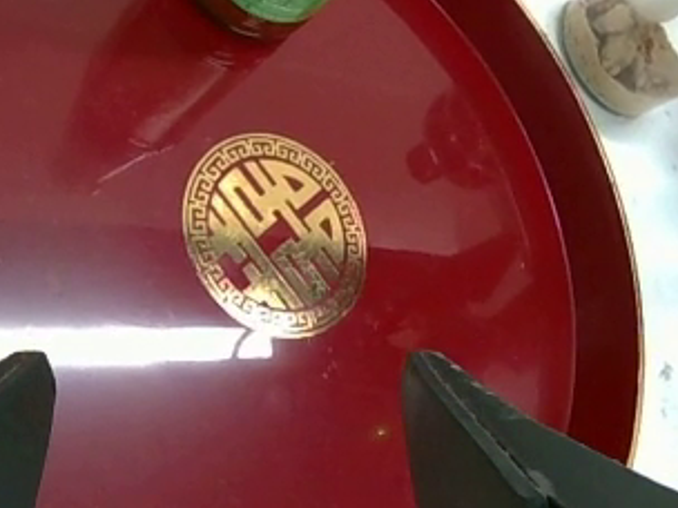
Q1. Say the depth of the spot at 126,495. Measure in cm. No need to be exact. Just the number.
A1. 23

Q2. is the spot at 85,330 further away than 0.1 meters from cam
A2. yes

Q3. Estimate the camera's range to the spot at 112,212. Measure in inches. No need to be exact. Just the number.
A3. 10

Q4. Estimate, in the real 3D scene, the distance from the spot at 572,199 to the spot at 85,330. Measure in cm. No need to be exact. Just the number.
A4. 21

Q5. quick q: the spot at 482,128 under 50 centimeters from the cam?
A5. yes

